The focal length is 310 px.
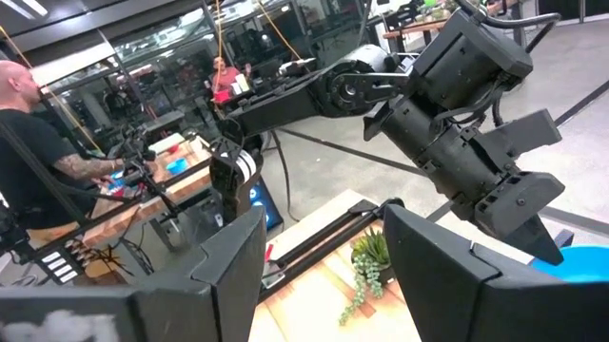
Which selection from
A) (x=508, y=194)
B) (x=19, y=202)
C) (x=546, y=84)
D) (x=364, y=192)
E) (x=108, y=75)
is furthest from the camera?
(x=108, y=75)

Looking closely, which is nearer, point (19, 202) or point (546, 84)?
point (19, 202)

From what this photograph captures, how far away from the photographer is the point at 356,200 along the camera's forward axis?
0.895 meters

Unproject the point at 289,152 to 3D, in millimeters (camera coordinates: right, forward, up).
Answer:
(-177, 3797, 208)

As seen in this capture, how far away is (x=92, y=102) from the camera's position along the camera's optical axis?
4178 millimetres

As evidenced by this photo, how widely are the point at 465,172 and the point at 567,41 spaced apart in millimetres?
4694

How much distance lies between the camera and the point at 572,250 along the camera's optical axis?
37.7cm

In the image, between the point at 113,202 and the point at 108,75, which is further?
the point at 108,75

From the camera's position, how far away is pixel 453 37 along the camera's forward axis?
24.1 centimetres

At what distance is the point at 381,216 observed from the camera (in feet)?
2.560

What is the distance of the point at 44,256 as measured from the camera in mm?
1434

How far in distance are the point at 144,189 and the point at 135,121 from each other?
3285 millimetres

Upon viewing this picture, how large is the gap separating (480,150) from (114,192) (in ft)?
6.240

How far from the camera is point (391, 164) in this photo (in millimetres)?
2598

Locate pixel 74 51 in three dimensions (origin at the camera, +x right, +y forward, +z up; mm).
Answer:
(-3079, 4102, 1580)

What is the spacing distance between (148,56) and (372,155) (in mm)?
3497

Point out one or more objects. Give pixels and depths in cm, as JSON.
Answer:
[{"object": "person", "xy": [38, 183], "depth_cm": 147.6}]

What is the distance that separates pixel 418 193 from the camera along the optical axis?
2.213 metres
